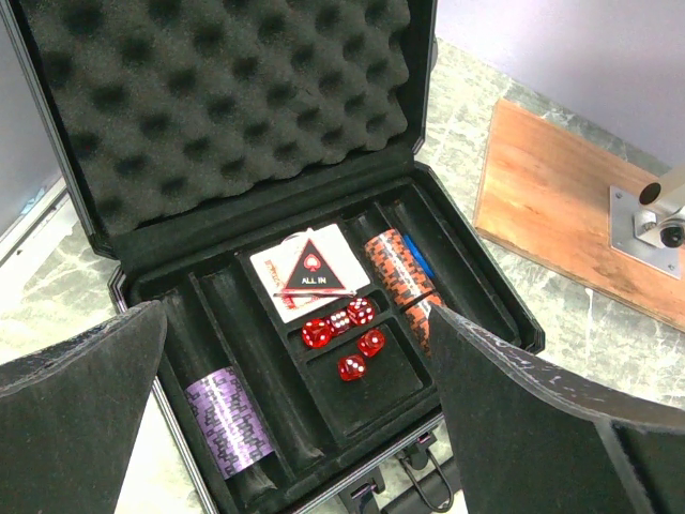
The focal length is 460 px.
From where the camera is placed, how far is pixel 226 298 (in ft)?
1.27

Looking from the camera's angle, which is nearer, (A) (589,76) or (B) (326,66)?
(B) (326,66)

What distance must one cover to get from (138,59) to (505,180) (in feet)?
1.38

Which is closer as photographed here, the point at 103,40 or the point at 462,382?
the point at 462,382

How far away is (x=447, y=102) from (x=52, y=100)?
1.548 ft

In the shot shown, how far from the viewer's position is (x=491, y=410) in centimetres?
9.8

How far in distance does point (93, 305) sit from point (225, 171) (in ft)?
0.50

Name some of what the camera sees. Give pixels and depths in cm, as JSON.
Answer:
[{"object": "red card deck", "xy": [292, 304], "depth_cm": 38.8}, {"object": "purple chip roll", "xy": [228, 420], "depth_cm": 31.3}, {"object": "open black briefcase", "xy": [214, 107], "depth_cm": 34.0}, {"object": "brown chip roll", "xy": [396, 273], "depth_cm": 41.8}]

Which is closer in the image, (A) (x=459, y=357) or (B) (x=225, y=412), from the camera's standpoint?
(A) (x=459, y=357)

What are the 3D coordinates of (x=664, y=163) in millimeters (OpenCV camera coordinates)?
(471, -137, 704)

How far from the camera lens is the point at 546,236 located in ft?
1.78

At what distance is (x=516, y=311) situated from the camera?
17.27 inches

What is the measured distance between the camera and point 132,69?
294mm

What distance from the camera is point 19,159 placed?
1.196 feet

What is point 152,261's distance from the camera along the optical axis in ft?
1.11

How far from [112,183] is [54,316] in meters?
0.12

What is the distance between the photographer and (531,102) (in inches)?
26.17

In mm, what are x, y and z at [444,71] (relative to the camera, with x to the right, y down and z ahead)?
(137, -251, 633)
